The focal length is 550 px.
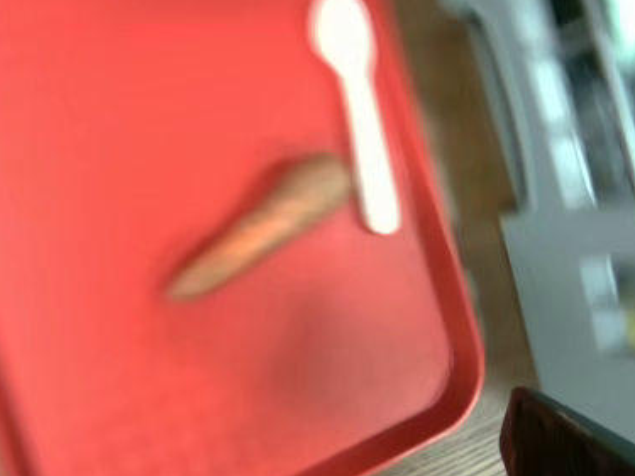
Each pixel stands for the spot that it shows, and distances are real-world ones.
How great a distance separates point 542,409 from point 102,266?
0.828 feet

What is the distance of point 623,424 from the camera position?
15.08 inches

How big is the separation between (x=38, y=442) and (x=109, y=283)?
90 millimetres

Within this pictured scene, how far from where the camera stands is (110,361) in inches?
11.44

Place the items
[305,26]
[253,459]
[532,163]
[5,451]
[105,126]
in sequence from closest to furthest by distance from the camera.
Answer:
[5,451] → [105,126] → [253,459] → [305,26] → [532,163]

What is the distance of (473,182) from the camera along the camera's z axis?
408mm

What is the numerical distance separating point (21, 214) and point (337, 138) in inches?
7.75

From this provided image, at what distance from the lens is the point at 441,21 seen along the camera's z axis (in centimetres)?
40.4

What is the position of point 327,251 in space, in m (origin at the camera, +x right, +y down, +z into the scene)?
(0.005, 0.008, 0.352)

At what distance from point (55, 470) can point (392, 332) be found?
0.216m

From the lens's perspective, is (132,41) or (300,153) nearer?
(132,41)

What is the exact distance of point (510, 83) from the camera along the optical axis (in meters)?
0.382

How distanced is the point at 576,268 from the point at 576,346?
0.182ft

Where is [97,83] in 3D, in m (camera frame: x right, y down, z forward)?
(-0.124, -0.087, 0.293)

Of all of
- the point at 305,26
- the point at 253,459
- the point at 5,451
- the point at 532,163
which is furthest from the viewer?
the point at 532,163

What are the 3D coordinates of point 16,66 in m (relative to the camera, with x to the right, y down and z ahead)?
(-0.163, -0.093, 0.275)

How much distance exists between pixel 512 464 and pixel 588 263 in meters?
0.306

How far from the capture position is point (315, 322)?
1.134ft

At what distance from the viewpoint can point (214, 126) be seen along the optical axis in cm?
32.2

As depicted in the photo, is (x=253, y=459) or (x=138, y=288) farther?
(x=253, y=459)

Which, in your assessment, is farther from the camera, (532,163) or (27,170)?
(532,163)

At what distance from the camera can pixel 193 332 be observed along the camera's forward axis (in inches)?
12.27

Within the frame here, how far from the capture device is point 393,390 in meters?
0.368
